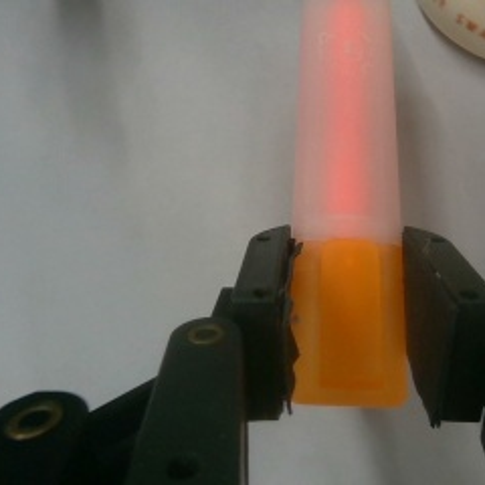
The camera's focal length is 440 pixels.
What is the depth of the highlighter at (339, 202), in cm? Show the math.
Physical size ~ 2.1 cm
Endpoints: (294, 204), (399, 201)
Size in the image = sqrt((399 - 294)**2 + (204 - 201)**2) = 105 px
Distance from the camera = focal length * physical size / size in the image = 440 * 2.1 / 105 = 8.8 cm
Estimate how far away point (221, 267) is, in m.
0.153
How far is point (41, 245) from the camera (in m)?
0.164
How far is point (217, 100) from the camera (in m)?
0.172
